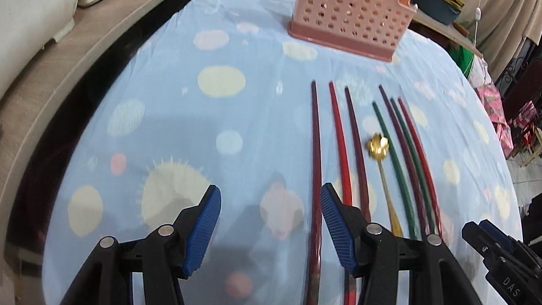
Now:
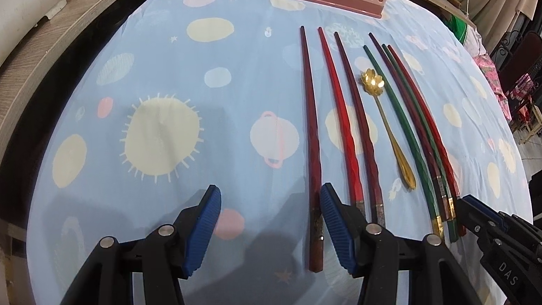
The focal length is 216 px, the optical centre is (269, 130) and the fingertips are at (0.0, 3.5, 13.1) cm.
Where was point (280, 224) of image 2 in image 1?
[281, 283]
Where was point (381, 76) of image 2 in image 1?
[386, 139]
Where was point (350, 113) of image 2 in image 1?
[353, 182]
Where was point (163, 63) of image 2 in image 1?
[175, 119]
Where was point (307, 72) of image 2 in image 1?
[315, 137]
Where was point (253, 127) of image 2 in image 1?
[262, 200]
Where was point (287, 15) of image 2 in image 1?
[299, 67]
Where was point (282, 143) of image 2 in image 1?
[288, 216]
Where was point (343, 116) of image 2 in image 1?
[346, 186]
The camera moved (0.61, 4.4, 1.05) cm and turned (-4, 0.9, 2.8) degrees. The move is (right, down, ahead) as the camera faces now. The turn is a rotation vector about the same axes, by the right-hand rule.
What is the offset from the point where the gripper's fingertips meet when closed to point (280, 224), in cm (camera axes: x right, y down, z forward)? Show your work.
Match in image 1: (281, 283)
Lens distortion: too large to triangulate
Depth by eye ≈ 11.9 cm
Right of the camera ≈ 0.6 cm
Down from the camera ≈ 5.5 cm
Offset = (right, down, depth) − fingertips = (0.6, 5.5, 11.9) − (0.0, 3.5, 13.1) = (0.6, 2.0, -1.2) cm
If I closed now, would that point be between the fingertips? maybe
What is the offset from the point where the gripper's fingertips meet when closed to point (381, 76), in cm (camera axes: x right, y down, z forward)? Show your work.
Match in image 1: (386, 139)
Lens distortion: too large to triangulate
Depth by eye ≈ 19.1 cm
Right of the camera ≈ 11.2 cm
Down from the camera ≈ -5.4 cm
Offset = (right, down, depth) − fingertips = (11.2, -5.4, 19.1) − (0.0, 3.5, 13.1) = (11.2, -8.9, 6.0) cm
If I closed now, would that point be between the fingertips? no
